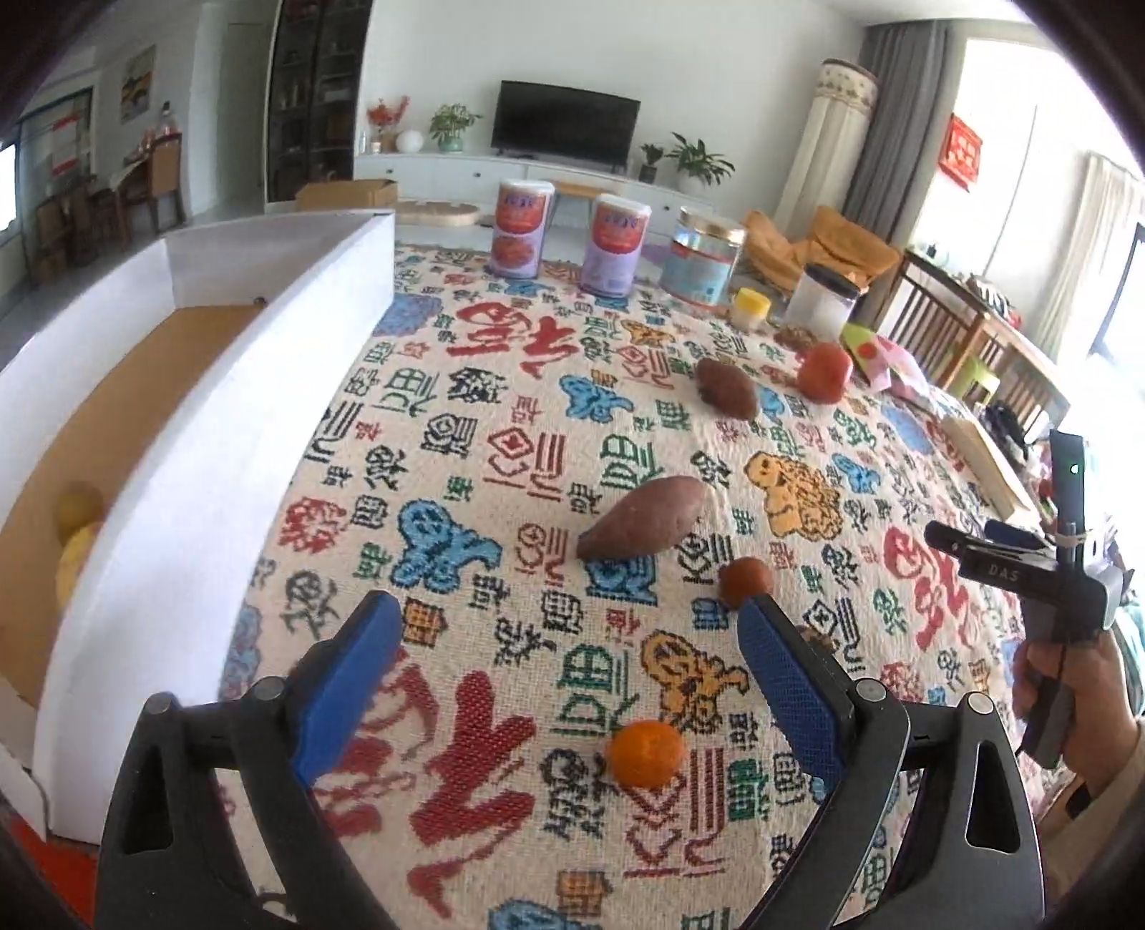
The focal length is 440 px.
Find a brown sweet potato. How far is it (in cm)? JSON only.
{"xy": [653, 514], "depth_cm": 23.2}
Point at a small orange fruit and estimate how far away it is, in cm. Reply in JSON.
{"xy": [645, 753], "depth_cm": 15.3}
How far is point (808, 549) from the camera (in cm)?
27.9
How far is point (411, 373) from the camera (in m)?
0.334
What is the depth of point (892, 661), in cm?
22.0
